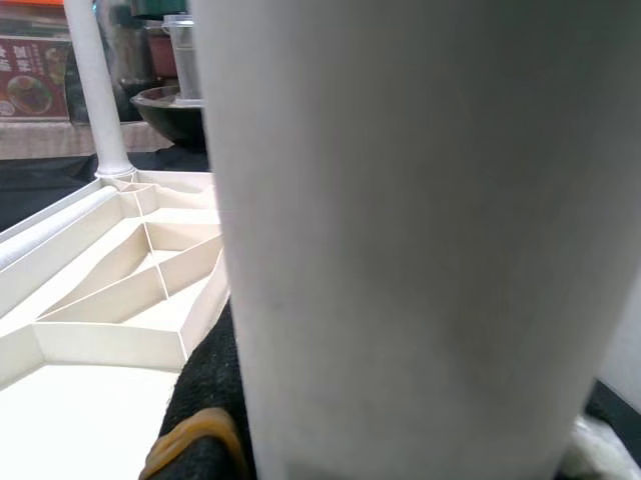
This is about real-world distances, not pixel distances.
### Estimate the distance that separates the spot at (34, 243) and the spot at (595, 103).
The distance is about 0.446 m.

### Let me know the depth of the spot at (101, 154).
Approximately 0.541 m.

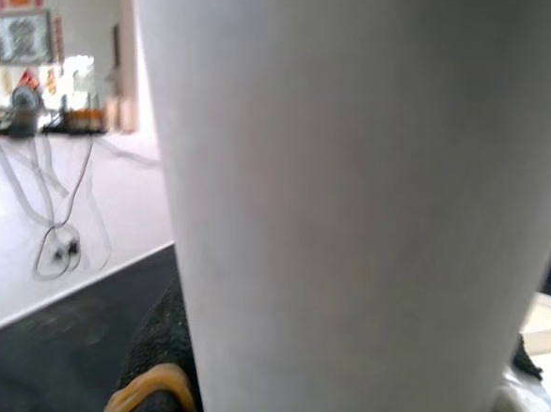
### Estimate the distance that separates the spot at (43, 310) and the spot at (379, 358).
The distance is about 0.606 m.

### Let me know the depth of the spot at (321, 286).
Approximately 0.050 m.

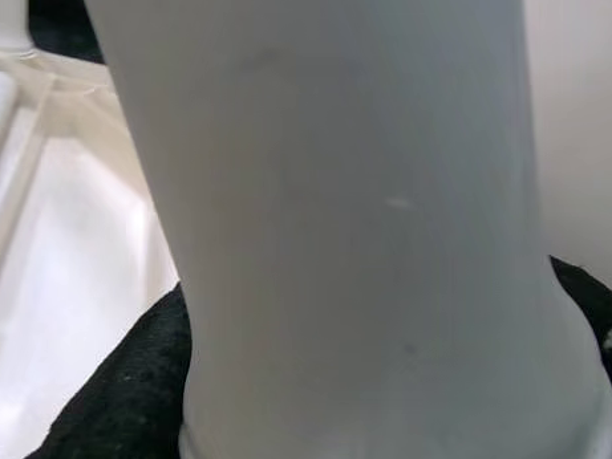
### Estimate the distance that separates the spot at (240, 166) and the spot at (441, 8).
The distance is about 0.029 m.

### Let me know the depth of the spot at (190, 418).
Approximately 0.064 m.

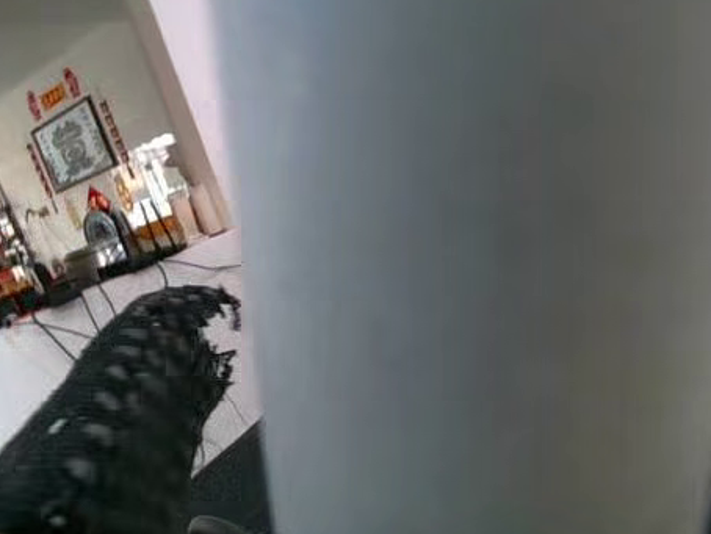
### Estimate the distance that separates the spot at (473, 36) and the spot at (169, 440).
The distance is about 0.054 m.

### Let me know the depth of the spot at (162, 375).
Approximately 0.074 m.

